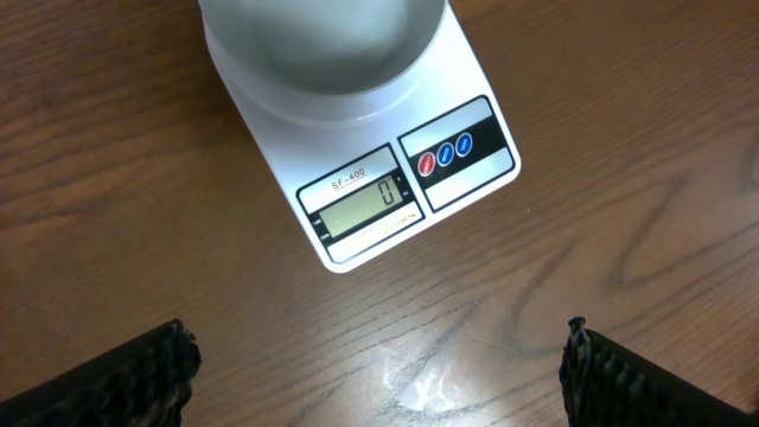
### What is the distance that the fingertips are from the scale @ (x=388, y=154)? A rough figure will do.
About 0.17 m.

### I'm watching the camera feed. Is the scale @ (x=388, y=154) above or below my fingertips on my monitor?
Above.

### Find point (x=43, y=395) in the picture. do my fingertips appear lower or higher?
Higher.

